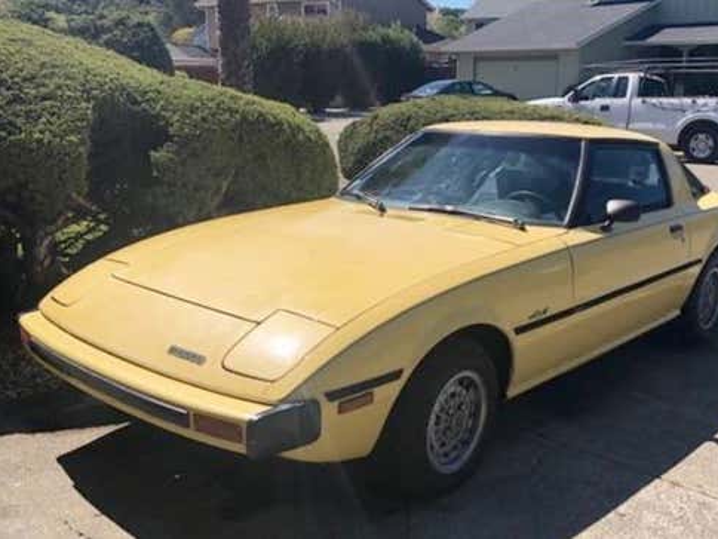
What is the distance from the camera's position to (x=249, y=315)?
2.97m

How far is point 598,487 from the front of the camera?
3462mm

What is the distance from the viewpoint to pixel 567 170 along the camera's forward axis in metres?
4.15

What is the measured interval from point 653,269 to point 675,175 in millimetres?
852

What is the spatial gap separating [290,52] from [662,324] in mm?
29190

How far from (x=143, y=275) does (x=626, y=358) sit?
311 cm

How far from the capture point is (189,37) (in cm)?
6921

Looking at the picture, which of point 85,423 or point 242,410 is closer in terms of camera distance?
point 242,410

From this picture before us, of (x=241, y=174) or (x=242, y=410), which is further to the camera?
(x=241, y=174)

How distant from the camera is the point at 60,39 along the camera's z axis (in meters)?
5.73

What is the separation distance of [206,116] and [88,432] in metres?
2.27

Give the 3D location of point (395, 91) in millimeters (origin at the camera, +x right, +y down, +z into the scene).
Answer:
(1639, -7988, 36622)

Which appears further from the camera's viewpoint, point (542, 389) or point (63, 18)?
point (63, 18)

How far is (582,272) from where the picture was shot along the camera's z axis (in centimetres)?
382

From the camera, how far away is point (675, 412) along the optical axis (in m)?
4.28

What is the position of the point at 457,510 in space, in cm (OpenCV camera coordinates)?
(39, 96, 325)

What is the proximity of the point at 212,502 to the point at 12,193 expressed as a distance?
2.06 meters

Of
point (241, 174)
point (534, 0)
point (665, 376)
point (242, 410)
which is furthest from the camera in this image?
point (534, 0)

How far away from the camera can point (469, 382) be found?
3.36 m

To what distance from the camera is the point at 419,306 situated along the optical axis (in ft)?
9.86

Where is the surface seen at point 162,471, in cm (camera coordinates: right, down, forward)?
(-84, 86, 355)

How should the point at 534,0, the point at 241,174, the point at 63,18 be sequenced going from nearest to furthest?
the point at 241,174 → the point at 63,18 → the point at 534,0

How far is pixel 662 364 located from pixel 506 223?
1807mm
